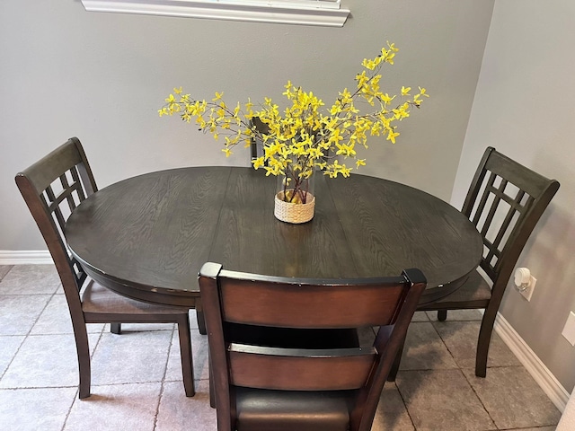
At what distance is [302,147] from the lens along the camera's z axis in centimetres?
119

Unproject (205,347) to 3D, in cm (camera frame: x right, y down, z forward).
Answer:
(-39, 62, 192)

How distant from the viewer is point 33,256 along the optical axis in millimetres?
2475

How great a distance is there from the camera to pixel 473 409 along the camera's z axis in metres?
1.67

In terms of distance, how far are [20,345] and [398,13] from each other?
8.07 feet

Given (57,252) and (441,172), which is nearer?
(57,252)

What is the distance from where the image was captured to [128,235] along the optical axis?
4.33 ft

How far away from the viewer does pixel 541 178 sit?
1477 mm

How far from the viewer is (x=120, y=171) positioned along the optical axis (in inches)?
92.0

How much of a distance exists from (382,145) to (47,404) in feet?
6.72

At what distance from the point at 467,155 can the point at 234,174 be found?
1437 millimetres

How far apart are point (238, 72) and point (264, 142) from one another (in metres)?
1.04

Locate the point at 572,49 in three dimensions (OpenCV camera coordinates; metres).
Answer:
(1.16, -0.67, 1.66)

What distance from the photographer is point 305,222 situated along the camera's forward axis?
1.45 m

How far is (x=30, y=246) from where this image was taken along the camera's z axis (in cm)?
246

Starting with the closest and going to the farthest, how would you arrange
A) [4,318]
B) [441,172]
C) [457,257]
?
[457,257]
[4,318]
[441,172]

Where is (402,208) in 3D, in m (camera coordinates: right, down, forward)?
(0.46, -0.03, 1.63)

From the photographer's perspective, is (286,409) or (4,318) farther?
(4,318)

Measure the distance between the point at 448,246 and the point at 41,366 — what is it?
1737 millimetres

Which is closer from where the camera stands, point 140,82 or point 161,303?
point 161,303

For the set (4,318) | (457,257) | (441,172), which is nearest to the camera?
(457,257)

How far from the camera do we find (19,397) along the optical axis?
1.62m

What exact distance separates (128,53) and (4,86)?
2.18 ft
